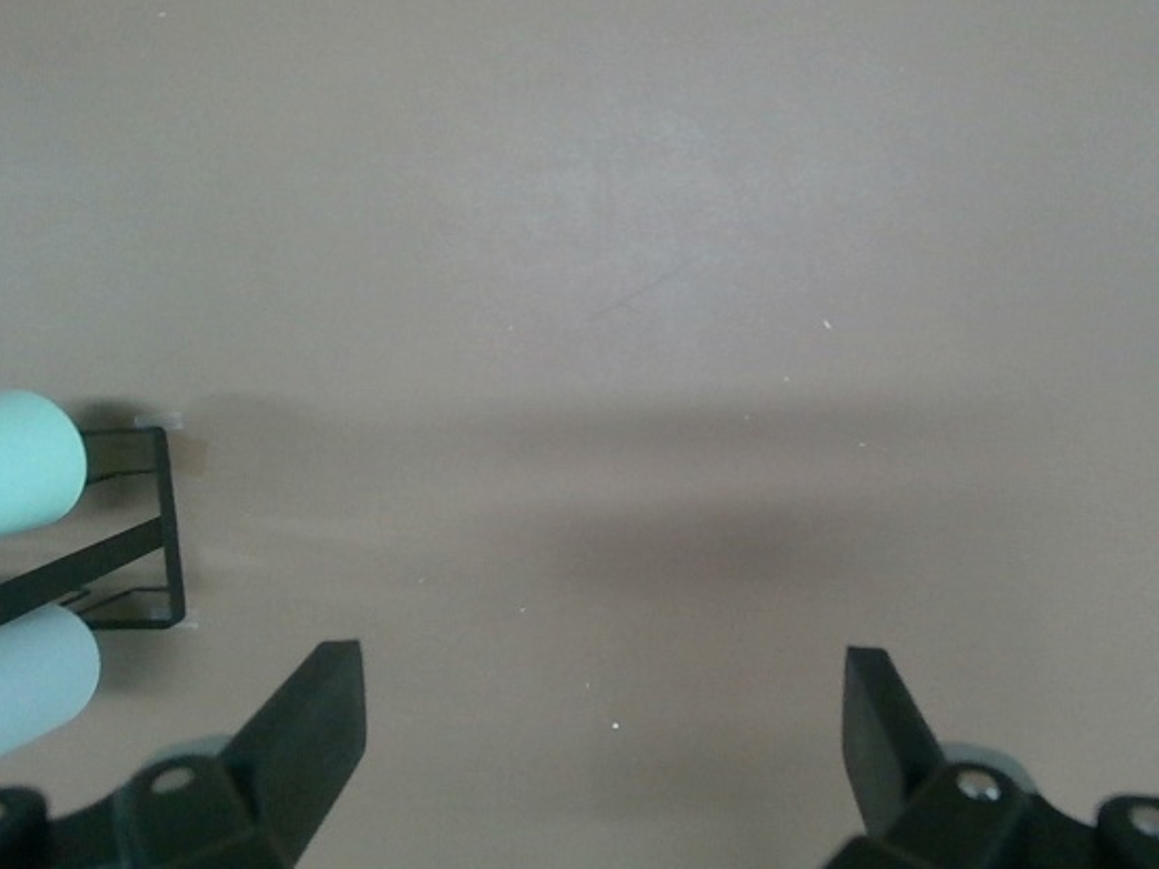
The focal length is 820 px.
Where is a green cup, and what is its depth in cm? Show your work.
Position in the image: (26, 457)
Edges: (37, 396), (37, 527)
Size in pixels = 527 - 396 = 131 px
True size ~ 6.9 cm
Depth = focal length * true size / size in pixels = 820 * 6.9 / 131 = 43.2 cm
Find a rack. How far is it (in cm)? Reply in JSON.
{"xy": [139, 533], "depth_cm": 49.2}
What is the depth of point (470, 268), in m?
0.509
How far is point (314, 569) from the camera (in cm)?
53.1
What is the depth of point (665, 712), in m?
0.539
